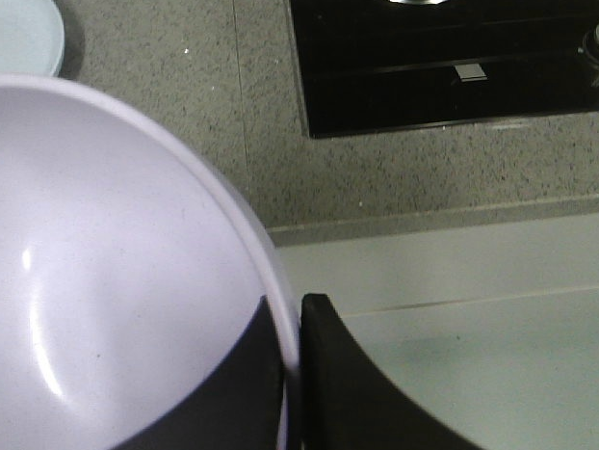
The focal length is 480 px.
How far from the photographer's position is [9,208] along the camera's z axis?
0.151 m

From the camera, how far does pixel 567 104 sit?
44.8cm

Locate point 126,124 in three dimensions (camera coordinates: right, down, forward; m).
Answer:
(-0.046, -0.027, 0.127)

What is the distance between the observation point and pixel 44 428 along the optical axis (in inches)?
5.99

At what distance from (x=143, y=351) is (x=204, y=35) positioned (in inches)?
16.80

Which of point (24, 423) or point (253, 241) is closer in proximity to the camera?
point (253, 241)

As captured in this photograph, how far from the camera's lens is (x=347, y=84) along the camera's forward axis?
1.525 feet

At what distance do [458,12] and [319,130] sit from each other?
0.215 meters

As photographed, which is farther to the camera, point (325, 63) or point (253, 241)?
point (325, 63)

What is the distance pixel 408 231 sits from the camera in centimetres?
39.9

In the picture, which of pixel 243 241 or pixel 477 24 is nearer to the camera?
pixel 243 241

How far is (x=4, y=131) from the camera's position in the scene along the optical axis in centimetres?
13.3

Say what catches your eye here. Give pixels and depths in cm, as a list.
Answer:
- black hob [442, 51]: 48.1 cm

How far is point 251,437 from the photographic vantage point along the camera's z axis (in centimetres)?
6.2

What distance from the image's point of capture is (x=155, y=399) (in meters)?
0.150

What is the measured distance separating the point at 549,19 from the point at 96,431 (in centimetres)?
55.0

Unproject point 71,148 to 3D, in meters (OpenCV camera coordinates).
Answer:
(-0.065, -0.022, 0.137)

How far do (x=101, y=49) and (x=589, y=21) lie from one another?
0.509 m
